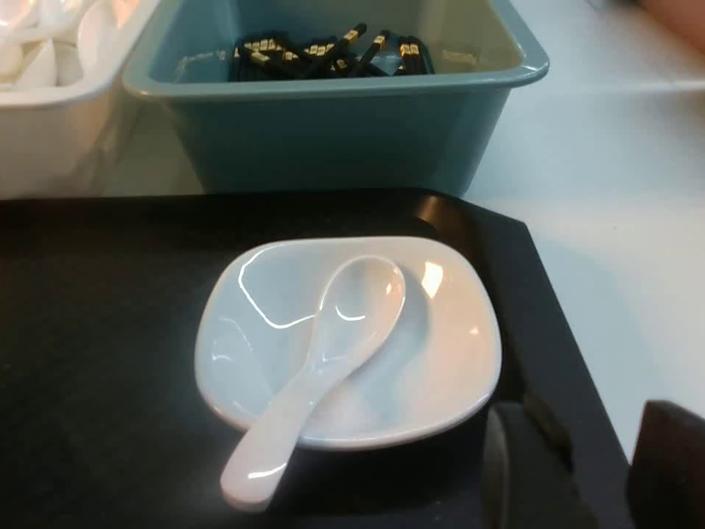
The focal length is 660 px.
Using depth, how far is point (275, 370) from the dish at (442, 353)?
approximately 7.3 centimeters
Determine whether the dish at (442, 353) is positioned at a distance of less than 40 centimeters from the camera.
yes
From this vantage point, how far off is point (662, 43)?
approximately 63.0 centimeters
